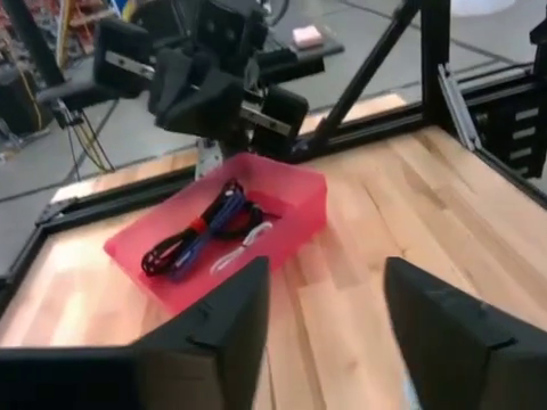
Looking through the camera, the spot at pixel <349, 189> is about 577 millimetres away.
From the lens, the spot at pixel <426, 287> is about 81 millimetres away.
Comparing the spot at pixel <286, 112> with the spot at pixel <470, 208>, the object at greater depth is the spot at pixel <470, 208>.
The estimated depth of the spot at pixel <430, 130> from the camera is 676 millimetres.
